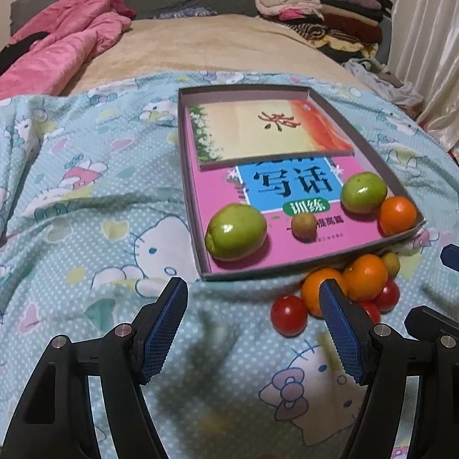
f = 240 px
width of the green pear located at <237, 229> (m) ... 0.043
farther object (the green pear located at <237, 229> | the small yellow fruit located at <391, 259>) ... small yellow fruit
